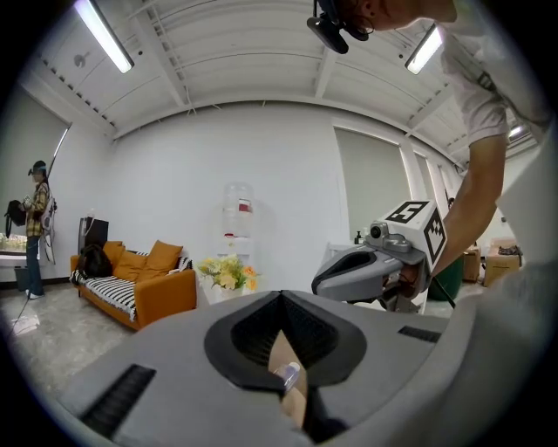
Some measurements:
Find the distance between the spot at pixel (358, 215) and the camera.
151 centimetres
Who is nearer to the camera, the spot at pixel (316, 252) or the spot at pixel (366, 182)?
the spot at pixel (316, 252)
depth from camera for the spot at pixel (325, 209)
140 centimetres
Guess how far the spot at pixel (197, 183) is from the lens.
138 centimetres
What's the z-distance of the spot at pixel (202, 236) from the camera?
130 centimetres
